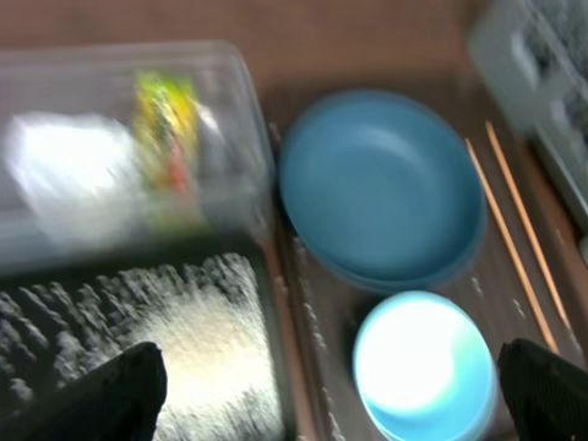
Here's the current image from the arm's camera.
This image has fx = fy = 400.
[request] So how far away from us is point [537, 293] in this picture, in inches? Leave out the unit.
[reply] 15.7
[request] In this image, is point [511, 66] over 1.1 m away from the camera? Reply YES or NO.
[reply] NO
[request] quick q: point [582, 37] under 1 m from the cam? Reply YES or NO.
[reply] YES
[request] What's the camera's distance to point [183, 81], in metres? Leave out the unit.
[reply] 0.345
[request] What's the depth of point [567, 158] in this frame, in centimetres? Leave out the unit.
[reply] 41.4
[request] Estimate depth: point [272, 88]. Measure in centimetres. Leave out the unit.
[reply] 44.7
